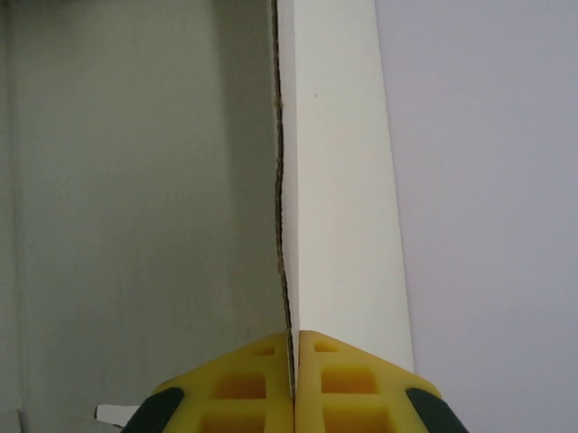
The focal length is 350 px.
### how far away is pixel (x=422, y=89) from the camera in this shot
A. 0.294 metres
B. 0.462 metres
B

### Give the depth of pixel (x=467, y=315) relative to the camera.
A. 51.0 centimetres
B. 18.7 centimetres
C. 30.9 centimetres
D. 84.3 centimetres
A

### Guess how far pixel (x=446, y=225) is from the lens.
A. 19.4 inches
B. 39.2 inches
A

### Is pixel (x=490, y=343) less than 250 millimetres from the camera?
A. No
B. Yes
A

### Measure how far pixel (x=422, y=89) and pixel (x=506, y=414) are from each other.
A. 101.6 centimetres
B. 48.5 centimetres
B

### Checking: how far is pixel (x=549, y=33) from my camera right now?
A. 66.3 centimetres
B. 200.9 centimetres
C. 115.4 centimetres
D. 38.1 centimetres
D

